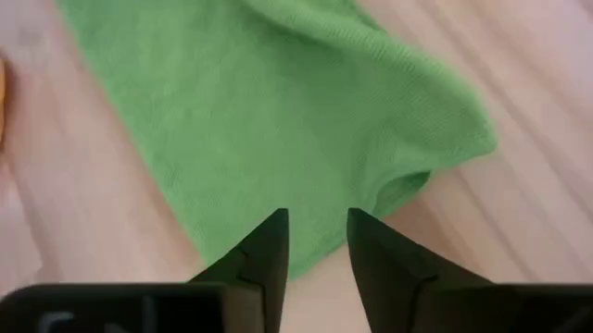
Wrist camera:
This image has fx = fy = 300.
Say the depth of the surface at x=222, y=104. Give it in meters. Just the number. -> 0.203
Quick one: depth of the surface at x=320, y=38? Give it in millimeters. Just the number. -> 183
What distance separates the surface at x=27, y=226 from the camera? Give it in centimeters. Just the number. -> 24.7
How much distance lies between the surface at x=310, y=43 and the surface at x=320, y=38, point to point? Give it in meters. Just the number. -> 0.007
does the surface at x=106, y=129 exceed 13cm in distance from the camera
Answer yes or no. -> Yes.
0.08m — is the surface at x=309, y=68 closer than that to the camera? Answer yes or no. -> No.
